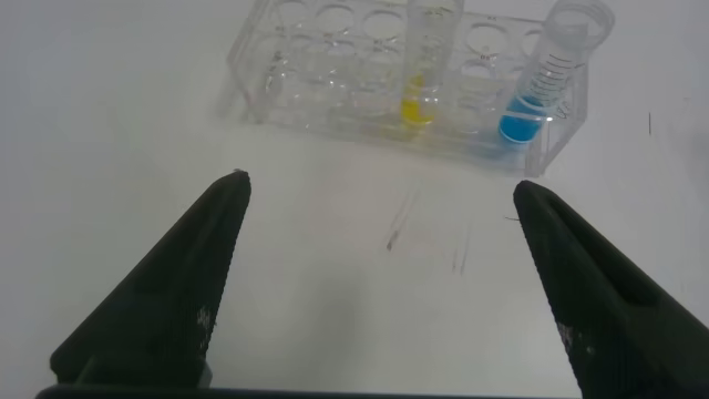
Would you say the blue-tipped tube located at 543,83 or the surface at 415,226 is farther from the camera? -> the surface at 415,226
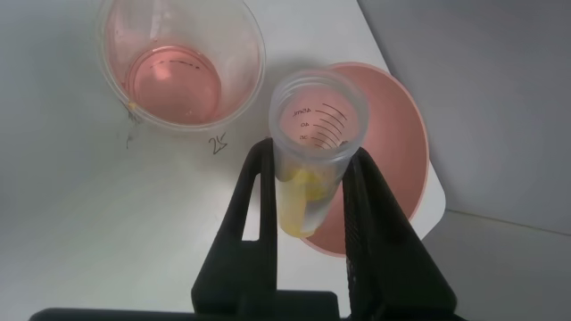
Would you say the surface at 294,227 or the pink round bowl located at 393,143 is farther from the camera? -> the pink round bowl located at 393,143
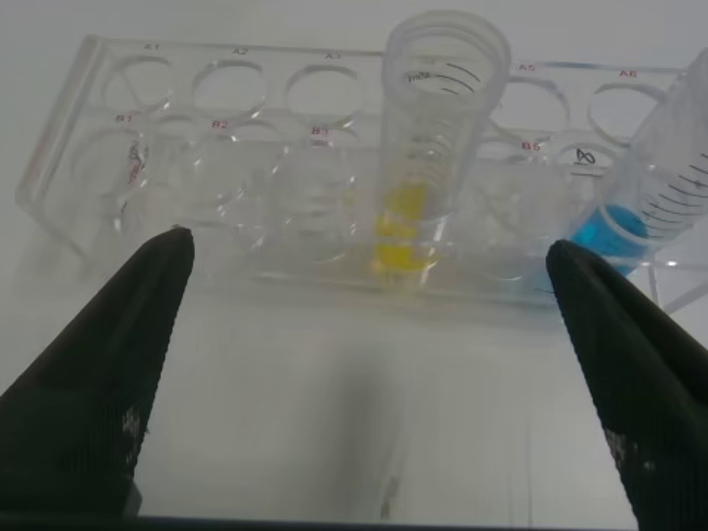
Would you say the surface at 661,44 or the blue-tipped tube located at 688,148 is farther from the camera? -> the surface at 661,44
